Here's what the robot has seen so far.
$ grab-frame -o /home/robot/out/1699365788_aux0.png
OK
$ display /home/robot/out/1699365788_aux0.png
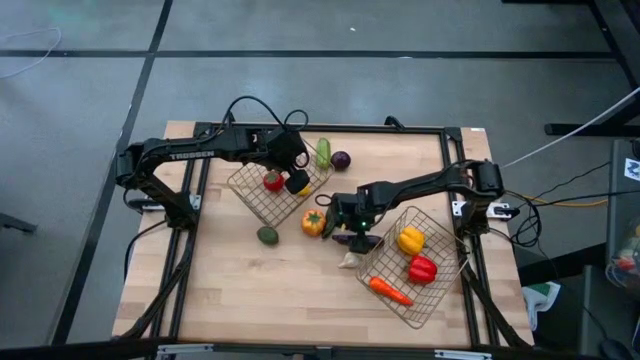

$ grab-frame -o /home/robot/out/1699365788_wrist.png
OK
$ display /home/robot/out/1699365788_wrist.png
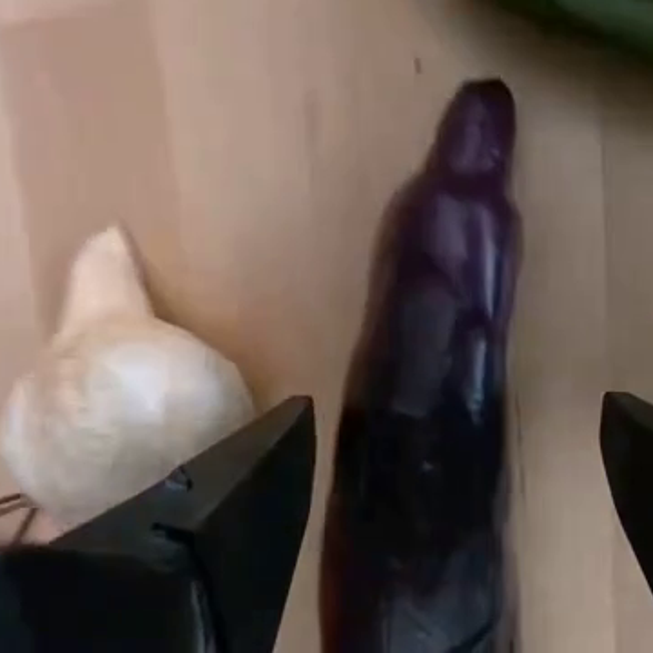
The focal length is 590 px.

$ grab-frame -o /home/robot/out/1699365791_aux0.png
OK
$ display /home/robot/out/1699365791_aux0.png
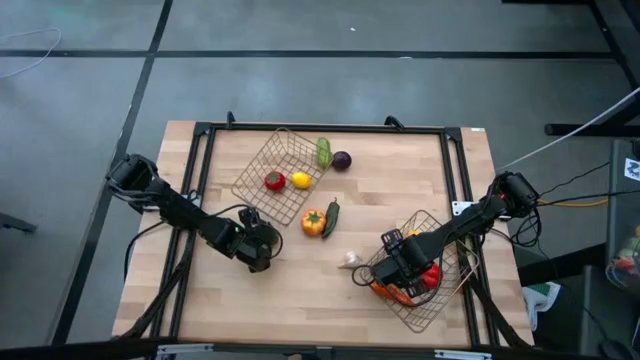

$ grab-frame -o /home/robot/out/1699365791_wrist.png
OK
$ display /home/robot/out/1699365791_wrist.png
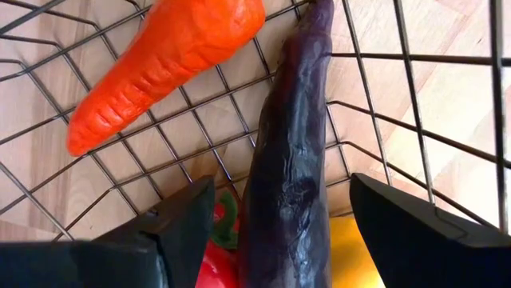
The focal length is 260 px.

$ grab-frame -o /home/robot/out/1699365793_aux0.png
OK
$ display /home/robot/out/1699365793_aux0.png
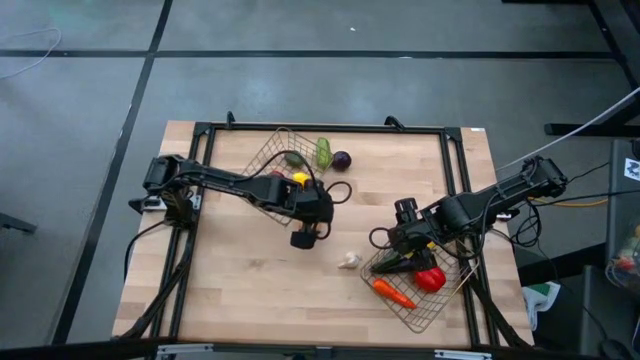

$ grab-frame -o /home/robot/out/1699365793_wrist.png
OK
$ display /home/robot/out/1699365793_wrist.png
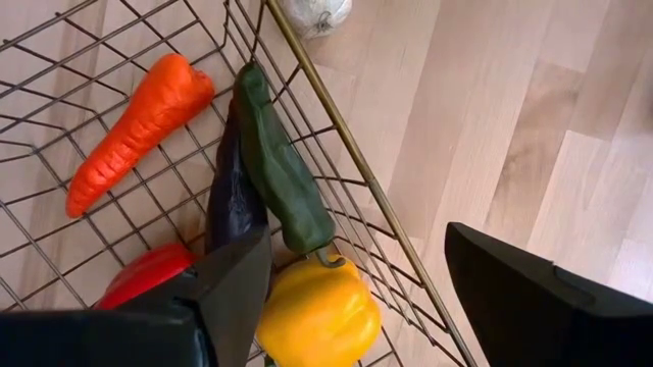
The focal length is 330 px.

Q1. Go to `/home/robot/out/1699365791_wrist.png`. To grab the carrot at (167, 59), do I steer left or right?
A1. left

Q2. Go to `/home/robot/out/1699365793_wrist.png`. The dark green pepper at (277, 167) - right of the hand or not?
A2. no

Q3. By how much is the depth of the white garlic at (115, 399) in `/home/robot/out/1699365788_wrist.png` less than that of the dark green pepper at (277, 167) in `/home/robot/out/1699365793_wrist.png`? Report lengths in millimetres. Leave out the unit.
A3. 96

